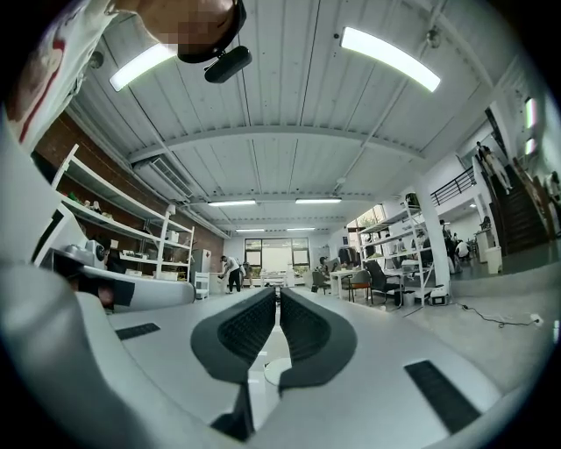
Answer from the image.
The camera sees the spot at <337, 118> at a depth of 5.0 feet.
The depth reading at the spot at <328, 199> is 10.2 feet.
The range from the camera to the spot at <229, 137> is 5.3 feet.
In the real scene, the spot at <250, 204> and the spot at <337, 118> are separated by 10.5 feet, point to point.
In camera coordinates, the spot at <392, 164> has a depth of 7.3 feet.
